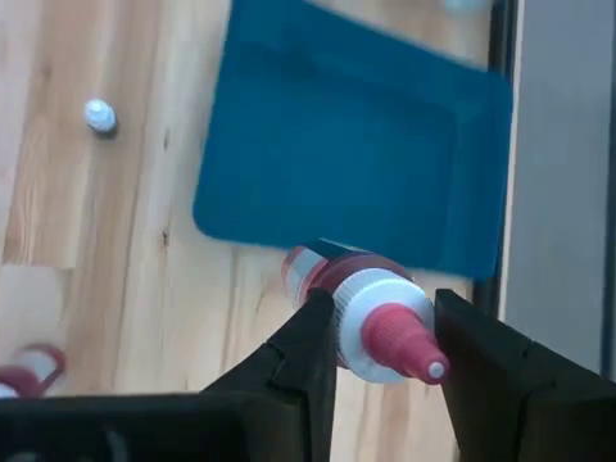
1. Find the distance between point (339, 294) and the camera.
10.6 centimetres
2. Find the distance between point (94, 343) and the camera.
32.1 centimetres
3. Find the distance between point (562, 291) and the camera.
156.6 centimetres
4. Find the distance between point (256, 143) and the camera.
36.3 centimetres
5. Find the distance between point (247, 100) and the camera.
36.2 centimetres
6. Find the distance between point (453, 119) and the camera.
42.1 centimetres
